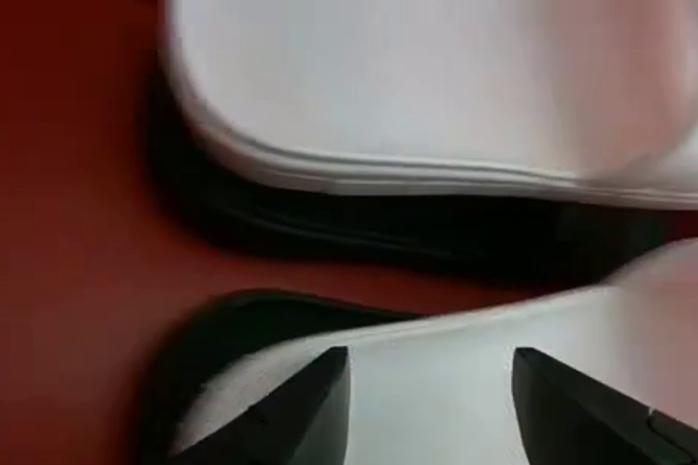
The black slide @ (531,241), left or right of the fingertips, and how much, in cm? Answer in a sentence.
Seen from the wrist camera, the black slide @ (531,241) is offset from the fingertips by 5.0 centimeters right.
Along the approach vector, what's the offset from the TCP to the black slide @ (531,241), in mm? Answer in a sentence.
Depth-wise, along the approach, the black slide @ (531,241) lies in front of the fingers by 99 millimeters.
